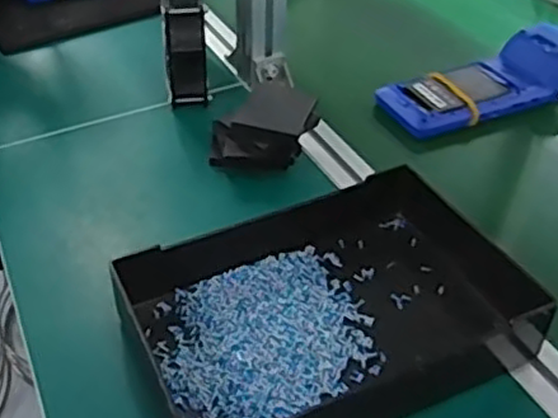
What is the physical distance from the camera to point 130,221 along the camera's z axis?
0.633 m

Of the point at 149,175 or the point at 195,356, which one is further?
the point at 149,175

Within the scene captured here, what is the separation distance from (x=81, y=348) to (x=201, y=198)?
0.185 m

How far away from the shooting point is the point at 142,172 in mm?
684

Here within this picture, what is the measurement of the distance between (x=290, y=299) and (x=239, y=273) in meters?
0.044

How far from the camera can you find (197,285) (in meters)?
0.560

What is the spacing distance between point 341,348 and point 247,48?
1.179ft

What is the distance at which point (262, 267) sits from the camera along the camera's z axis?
577 millimetres

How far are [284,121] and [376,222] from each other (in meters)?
0.120

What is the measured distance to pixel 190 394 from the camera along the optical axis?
19.55 inches

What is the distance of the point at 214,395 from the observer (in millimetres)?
496

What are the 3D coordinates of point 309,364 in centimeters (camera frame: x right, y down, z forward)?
(1.8, 10.2, 51.6)

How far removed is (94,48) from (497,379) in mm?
595

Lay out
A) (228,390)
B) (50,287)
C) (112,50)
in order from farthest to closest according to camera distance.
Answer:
(112,50)
(50,287)
(228,390)

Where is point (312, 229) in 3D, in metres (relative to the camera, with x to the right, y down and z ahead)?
(0.026, 0.015, 0.613)

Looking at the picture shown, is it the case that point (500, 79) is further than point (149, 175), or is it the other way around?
point (500, 79)

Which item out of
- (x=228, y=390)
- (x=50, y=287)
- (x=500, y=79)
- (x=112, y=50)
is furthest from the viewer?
(x=112, y=50)

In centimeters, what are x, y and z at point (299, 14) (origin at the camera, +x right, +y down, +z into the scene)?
(5.4, -50.2, 184.3)

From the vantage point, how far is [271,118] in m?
0.657

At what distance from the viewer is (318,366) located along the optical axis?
51.5 cm

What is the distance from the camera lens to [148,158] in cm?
70.1

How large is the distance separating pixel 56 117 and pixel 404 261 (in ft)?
1.430

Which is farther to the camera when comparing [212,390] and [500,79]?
[500,79]
